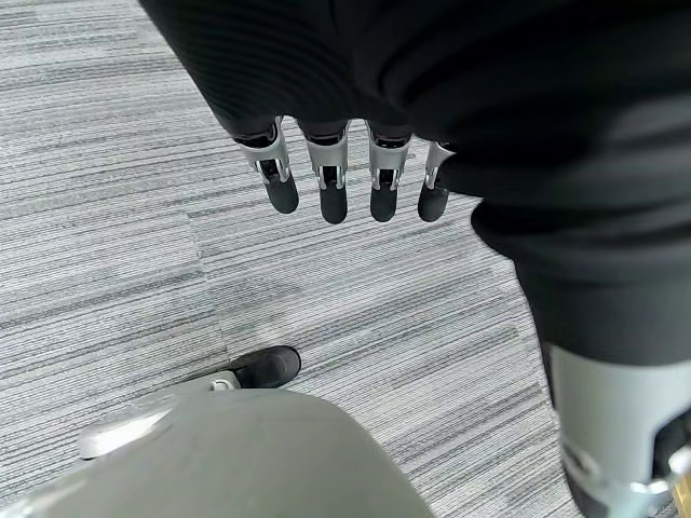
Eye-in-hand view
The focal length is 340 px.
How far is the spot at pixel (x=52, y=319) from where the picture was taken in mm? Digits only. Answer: 453
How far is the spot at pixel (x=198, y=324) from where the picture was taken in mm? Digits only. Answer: 490
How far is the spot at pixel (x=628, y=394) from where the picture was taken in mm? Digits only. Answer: 60
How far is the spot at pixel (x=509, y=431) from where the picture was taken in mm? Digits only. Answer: 597
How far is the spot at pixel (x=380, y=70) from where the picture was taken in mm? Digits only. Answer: 62
